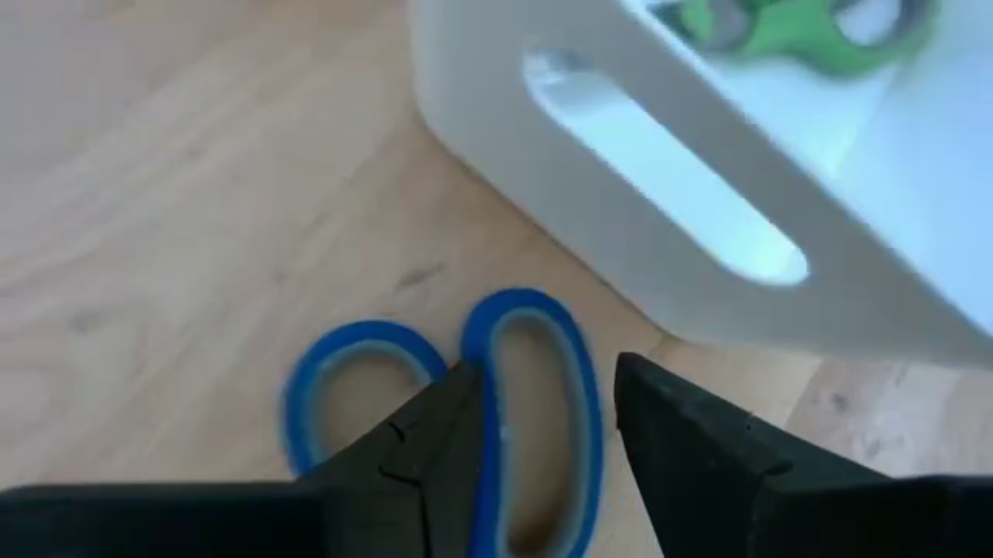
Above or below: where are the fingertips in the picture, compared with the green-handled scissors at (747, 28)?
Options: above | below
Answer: below
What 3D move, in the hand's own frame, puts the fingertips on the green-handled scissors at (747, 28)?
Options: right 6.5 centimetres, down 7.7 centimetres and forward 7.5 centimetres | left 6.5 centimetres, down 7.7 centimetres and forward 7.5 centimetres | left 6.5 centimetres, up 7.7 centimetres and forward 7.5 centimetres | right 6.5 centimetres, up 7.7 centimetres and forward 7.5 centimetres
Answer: right 6.5 centimetres, up 7.7 centimetres and forward 7.5 centimetres
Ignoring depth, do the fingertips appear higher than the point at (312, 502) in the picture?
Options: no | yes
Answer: yes
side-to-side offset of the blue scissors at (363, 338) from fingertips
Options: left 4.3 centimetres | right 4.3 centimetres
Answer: left 4.3 centimetres
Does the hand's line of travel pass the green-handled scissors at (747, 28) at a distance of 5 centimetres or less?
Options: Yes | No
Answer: No
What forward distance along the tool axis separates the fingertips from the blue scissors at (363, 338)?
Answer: 1.3 centimetres.
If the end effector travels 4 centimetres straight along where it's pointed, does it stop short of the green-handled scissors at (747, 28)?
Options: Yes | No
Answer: Yes
